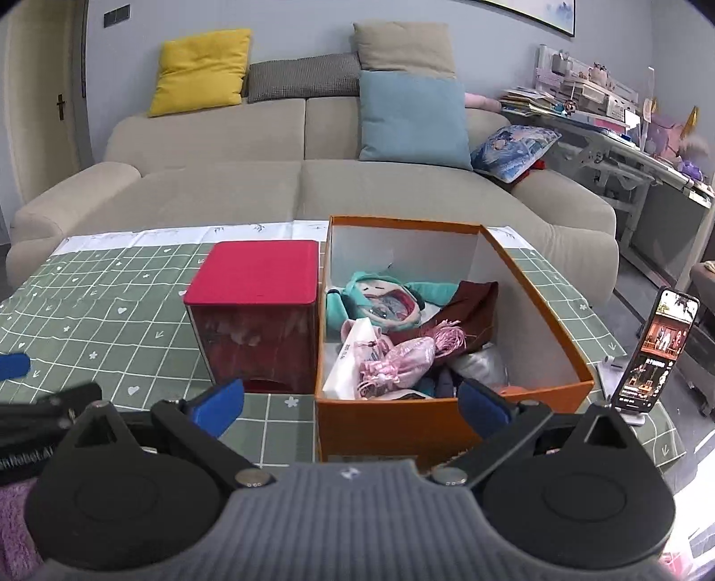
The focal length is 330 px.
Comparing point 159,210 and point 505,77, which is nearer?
point 159,210

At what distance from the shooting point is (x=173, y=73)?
105.5 centimetres

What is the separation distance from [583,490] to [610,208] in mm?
1187

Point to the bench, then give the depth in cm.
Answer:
[111, 309], 42.1 cm

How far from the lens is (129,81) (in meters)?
1.104

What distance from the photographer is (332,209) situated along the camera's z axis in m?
0.763

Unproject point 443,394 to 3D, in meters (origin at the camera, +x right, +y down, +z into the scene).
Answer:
(0.087, 0.090, 0.305)

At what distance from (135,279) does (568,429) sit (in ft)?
1.974

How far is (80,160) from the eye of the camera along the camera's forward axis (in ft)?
6.519

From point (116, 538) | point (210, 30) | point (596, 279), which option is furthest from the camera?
point (210, 30)

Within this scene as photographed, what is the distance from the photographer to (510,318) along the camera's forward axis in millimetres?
347

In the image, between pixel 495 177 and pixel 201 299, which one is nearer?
pixel 201 299

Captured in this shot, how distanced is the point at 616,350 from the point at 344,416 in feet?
1.464

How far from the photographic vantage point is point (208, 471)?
5.8 cm

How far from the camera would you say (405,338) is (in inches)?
14.80

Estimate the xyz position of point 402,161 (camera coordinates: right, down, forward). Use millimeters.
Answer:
(179, -503, 1132)

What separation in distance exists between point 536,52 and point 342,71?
103.8cm

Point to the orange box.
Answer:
(451,416)

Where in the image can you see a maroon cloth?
(473, 302)

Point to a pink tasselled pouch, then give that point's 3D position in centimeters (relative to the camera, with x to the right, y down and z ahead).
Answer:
(409,355), at (4.9, 4.7, 28.6)

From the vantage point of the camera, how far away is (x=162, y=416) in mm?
75

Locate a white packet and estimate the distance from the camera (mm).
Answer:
[352, 358], 284 mm

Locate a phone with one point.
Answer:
(654,353)
